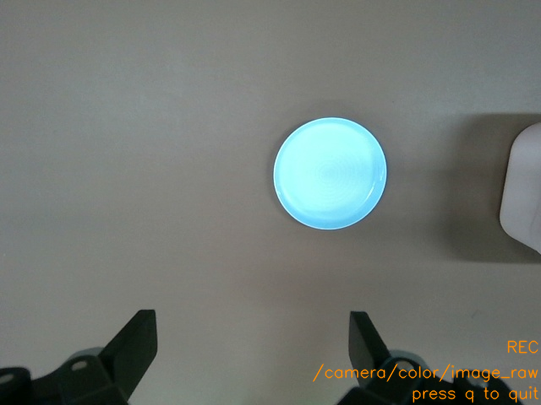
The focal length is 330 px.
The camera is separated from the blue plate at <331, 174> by 0.555 meters.
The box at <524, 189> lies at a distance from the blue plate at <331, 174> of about 0.287 meters.
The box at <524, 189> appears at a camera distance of 0.485 meters.
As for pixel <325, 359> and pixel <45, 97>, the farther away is pixel <325, 359>.
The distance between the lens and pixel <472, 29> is 0.506 meters.
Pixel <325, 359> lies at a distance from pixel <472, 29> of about 0.626 meters.
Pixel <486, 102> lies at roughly 0.528 meters from the camera.
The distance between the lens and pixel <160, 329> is 0.632 meters.
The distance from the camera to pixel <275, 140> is 0.551 meters.
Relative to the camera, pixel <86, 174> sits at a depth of 0.571 meters.
